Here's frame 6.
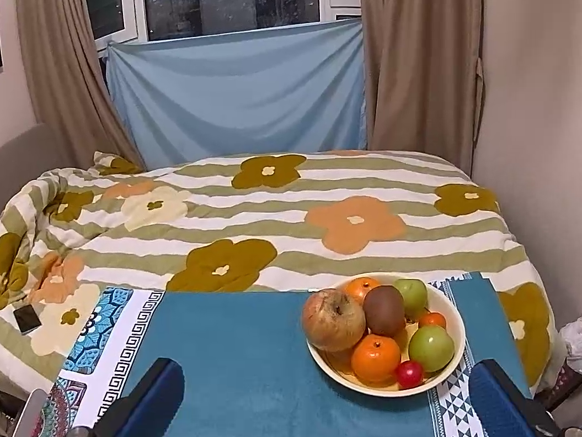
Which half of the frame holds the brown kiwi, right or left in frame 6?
right

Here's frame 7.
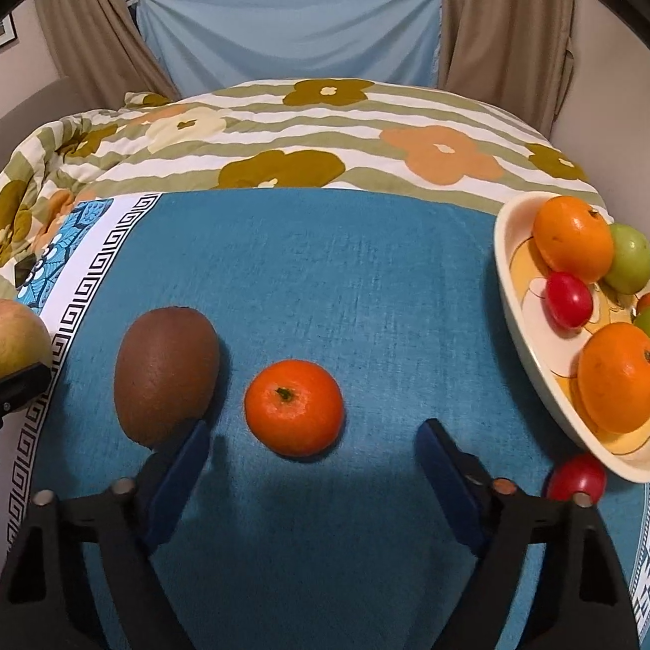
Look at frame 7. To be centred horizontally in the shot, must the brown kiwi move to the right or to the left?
right

